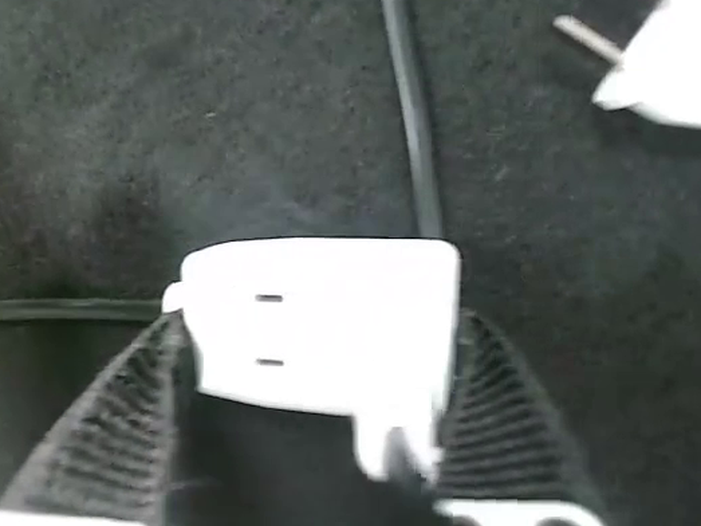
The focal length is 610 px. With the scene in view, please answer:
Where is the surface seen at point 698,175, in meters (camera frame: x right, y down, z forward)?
(0.063, -0.016, 0.114)

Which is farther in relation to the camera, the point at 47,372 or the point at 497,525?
the point at 47,372

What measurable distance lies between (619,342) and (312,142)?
0.071m

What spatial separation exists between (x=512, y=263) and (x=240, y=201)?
0.057m

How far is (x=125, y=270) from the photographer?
0.133 metres

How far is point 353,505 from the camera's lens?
13.2cm

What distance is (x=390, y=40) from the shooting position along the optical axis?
11.9cm

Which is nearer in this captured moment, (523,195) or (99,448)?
(99,448)

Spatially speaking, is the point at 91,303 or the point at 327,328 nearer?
the point at 327,328

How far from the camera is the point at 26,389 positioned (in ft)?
0.460

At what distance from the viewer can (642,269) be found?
11.8 centimetres

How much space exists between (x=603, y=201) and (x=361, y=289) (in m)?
0.049

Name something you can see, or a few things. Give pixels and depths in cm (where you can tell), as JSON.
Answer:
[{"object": "thin cord", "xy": [406, 97]}, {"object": "held socket", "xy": [338, 298], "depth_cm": 11.2}]

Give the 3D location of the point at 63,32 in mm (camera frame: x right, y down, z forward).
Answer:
(-62, -50, 128)

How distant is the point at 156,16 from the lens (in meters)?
0.124

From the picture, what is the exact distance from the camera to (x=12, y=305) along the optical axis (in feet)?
0.452

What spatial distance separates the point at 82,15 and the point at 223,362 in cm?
8.0

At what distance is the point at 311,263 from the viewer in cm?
11.3
